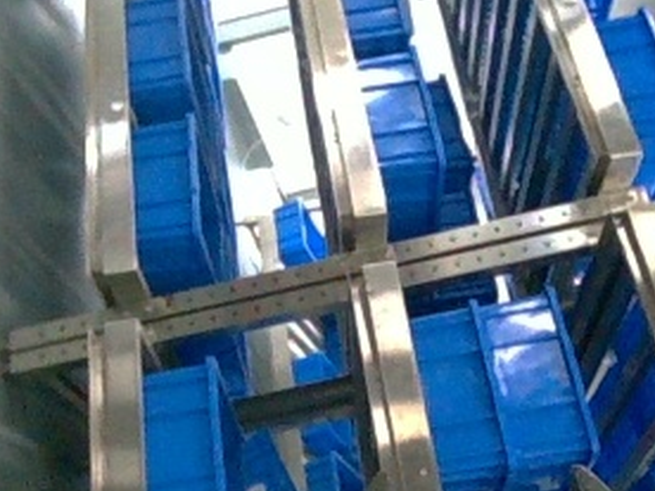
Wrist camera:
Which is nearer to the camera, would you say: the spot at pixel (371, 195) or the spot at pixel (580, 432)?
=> The nearer one is the spot at pixel (580, 432).
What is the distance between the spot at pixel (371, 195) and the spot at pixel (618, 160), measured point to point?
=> 0.52 metres
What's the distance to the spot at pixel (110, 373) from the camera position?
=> About 1.95 metres.
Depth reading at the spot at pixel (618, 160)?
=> The camera is 1.96 metres from the spot at pixel (618, 160).
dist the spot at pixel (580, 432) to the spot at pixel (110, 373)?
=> Around 0.93 metres.
